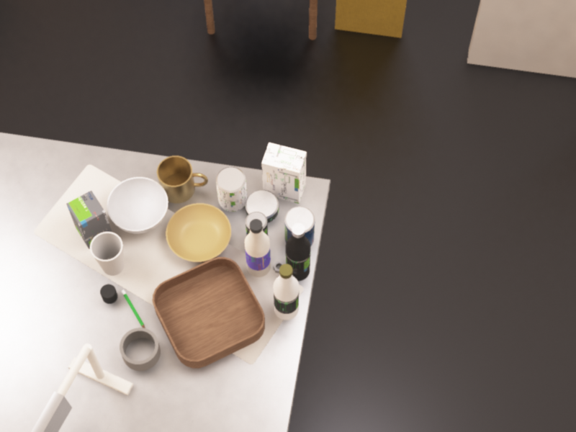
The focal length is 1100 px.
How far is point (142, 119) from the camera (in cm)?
393.1
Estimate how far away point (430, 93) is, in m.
3.977
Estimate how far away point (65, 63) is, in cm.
404.5
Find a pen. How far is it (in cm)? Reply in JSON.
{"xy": [133, 309], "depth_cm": 267.4}
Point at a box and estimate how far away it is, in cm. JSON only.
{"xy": [88, 217], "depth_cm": 264.7}
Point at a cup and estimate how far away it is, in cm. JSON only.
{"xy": [108, 253], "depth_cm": 272.5}
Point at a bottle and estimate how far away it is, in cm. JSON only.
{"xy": [299, 253], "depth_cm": 258.1}
